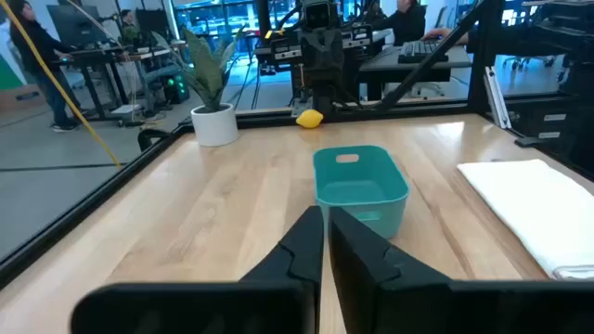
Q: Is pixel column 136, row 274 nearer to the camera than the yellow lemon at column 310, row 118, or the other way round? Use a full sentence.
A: Between the yellow lemon at column 310, row 118 and pixel column 136, row 274, the one that comes first in depth is pixel column 136, row 274.
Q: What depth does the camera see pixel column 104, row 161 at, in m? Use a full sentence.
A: The distance from the camera to pixel column 104, row 161 is 2.854 m.
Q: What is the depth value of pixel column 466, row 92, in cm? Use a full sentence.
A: The z-distance from the camera to pixel column 466, row 92 is 85.1 cm.
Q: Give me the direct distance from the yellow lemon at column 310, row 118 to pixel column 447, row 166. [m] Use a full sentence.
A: Taking depth into account, the yellow lemon at column 310, row 118 and pixel column 447, row 166 are 0.324 m apart.
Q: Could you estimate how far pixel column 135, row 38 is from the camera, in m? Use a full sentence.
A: From the lens, pixel column 135, row 38 is about 3.666 m away.
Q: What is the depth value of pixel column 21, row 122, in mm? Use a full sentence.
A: The depth of pixel column 21, row 122 is 4518 mm.
